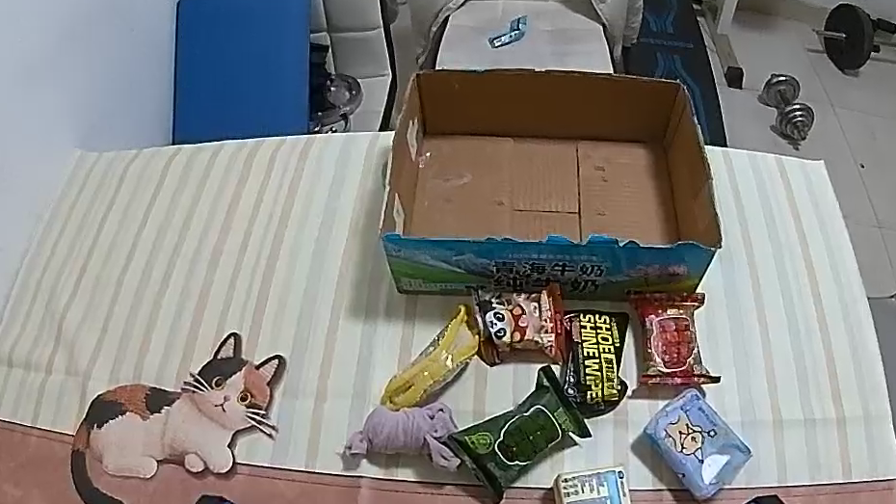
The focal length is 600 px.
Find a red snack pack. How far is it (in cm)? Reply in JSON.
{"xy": [672, 337], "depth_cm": 58.1}
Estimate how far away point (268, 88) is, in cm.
104.8
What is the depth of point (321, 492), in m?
0.540
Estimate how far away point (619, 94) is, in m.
0.664
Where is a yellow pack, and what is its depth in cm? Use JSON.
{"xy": [432, 358], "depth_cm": 56.2}
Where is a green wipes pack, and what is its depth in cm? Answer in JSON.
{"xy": [518, 437], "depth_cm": 51.6}
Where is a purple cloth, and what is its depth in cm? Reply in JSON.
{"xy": [404, 432], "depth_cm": 53.0}
